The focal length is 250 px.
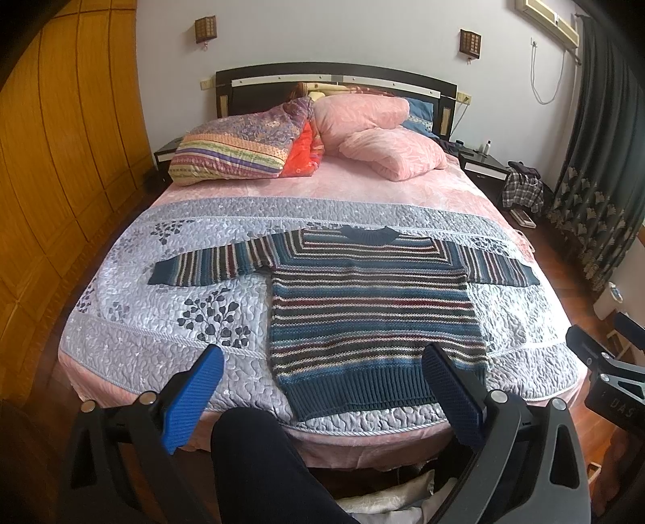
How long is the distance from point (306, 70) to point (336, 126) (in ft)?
2.870

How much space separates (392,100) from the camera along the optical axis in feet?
3.602

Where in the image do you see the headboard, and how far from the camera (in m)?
[334,77], 1.415 m

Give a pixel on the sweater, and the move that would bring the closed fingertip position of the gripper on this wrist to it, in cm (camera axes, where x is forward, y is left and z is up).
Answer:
(370, 319), offset (42.3, -11.4, -6.7)

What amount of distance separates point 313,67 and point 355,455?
7.092 feet

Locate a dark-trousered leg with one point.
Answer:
(262, 471)

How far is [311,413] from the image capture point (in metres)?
0.408

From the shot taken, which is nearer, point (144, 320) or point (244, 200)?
point (144, 320)

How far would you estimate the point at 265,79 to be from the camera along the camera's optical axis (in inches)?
55.94

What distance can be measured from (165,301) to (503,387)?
84.7cm

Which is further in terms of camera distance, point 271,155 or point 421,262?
point 271,155

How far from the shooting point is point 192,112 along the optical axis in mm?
1594

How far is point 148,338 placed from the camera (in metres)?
0.481

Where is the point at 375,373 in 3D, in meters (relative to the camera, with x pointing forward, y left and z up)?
(0.466, -0.110, -0.200)

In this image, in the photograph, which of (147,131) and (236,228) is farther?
(147,131)

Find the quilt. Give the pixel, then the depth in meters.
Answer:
[169, 290], 0.586 meters

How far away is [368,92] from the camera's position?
112.8 centimetres

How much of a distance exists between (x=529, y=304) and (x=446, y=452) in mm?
519

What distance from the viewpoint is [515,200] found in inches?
68.32

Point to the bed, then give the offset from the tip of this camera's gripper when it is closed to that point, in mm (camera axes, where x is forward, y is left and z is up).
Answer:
(403, 189), offset (892, -372, 419)

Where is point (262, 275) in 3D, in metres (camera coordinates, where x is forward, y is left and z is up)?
(0.640, 0.154, -0.001)

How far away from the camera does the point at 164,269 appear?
639mm
